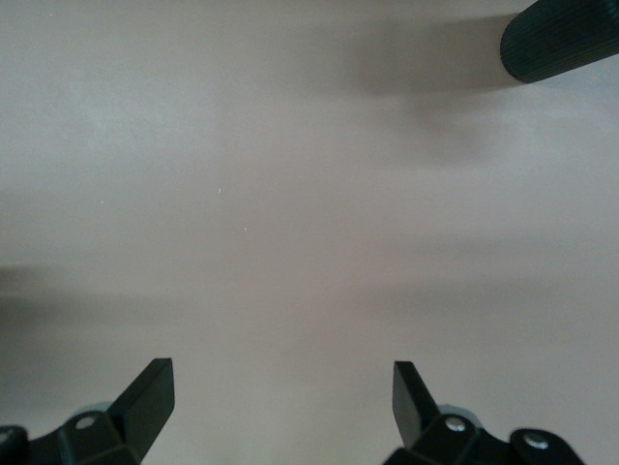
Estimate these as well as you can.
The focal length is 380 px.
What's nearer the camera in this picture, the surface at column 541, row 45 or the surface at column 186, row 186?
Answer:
The surface at column 541, row 45 is closer.
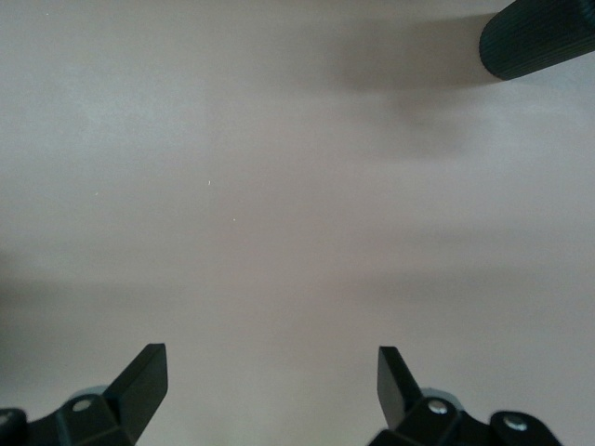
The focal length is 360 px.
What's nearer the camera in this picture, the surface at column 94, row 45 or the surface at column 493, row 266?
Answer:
The surface at column 94, row 45 is closer.
